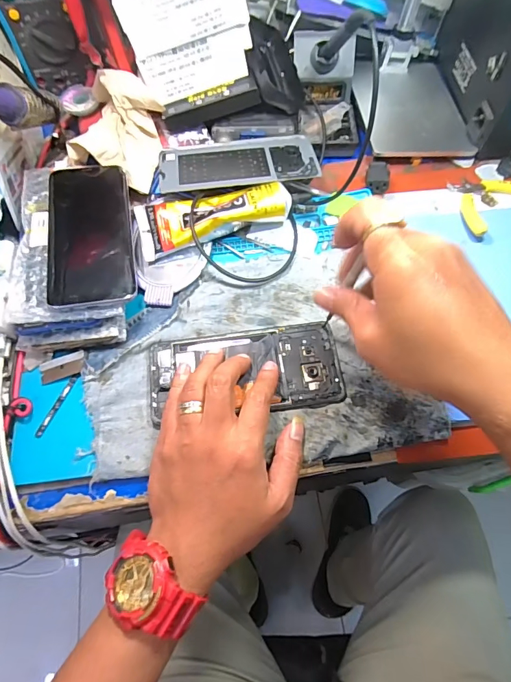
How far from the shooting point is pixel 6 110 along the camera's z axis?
344mm

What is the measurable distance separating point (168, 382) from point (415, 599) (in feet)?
1.359

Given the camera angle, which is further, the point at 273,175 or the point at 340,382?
the point at 273,175

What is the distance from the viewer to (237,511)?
0.288 m

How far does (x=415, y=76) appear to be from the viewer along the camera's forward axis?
508mm

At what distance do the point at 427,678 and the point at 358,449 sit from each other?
32.1cm

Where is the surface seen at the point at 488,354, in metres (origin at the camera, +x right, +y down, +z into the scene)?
(0.124, 0.007, 0.219)

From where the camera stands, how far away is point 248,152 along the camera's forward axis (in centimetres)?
42.9

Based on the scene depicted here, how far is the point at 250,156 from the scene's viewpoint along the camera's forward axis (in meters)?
0.423

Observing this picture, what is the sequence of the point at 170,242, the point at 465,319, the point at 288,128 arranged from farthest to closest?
1. the point at 288,128
2. the point at 170,242
3. the point at 465,319

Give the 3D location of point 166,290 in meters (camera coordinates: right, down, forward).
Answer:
(-0.082, -0.047, 0.381)

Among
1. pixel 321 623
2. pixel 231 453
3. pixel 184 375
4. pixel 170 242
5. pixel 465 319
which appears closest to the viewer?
pixel 465 319

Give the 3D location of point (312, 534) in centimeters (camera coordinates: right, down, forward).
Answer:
(14.4, 48.7, 103.3)

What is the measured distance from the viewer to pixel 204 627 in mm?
486

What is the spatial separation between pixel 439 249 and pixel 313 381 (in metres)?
0.153

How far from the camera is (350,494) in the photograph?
1.033 m

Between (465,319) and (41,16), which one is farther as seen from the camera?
(41,16)

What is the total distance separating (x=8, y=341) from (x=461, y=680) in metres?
0.572

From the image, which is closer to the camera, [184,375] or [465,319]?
[465,319]

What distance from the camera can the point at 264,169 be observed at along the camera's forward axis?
0.410 metres

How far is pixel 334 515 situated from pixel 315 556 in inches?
4.31

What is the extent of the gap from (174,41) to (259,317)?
264 millimetres

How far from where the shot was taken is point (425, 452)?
13.33 inches
